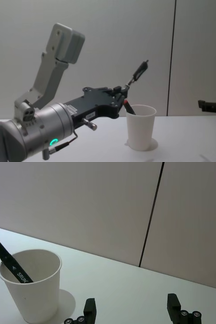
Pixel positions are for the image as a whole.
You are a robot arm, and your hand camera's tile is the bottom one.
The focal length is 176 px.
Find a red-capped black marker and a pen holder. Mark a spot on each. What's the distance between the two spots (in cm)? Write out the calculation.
Red-capped black marker: at (9, 262), depth ≈ 25.8 cm
Pen holder: at (31, 285), depth ≈ 24.2 cm
Offset across the image ≈ 5.1 cm
Depth offset = 25.8 - 24.2 = 1.6 cm
Distance = sqrt(offset across the image^2 + depth offset^2) = sqrt(5.1^2 + 1.6^2) = 5.3 cm
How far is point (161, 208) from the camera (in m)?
0.40
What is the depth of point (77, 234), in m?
0.49
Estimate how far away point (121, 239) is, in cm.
46.5
